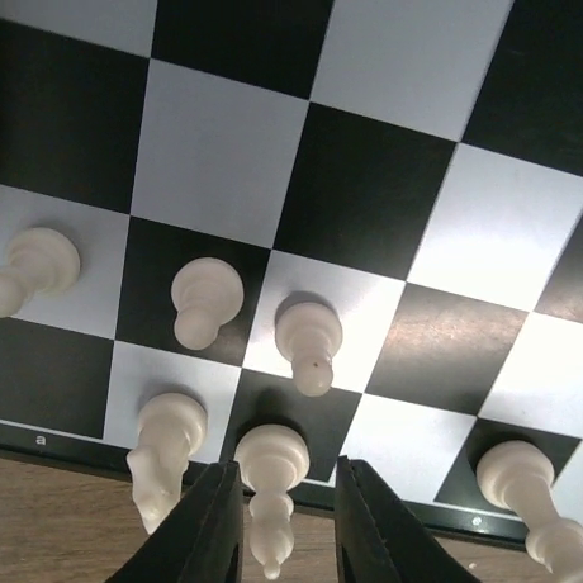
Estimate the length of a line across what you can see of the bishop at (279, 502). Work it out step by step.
Physical span ~ 3.1 cm
Endpoints: (266, 425), (289, 555)
Span in pixels = sqrt((289 - 266)**2 + (555 - 425)**2) = 132 px
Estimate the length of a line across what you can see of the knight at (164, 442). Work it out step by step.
Physical span ~ 2.9 cm
Endpoints: (137, 509), (184, 395)
Span in pixels = sqrt((184 - 137)**2 + (509 - 395)**2) = 123 px
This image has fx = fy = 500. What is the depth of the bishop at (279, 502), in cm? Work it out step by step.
Distance = focal length * physical span / span in pixels = 500 * 3.1 / 132 = 11.7 cm
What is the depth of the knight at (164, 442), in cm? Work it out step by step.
Distance = focal length * physical span / span in pixels = 500 * 2.9 / 123 = 11.8 cm
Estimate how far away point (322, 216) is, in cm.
10.7
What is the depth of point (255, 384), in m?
0.126
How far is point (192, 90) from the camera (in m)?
0.097
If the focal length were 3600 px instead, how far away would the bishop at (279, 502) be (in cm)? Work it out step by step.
Distance = focal length * physical span / span in pixels = 3600 * 3.1 / 132 = 84.5 cm
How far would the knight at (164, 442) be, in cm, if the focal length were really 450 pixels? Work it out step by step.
Distance = focal length * physical span / span in pixels = 450 * 2.9 / 123 = 10.6 cm
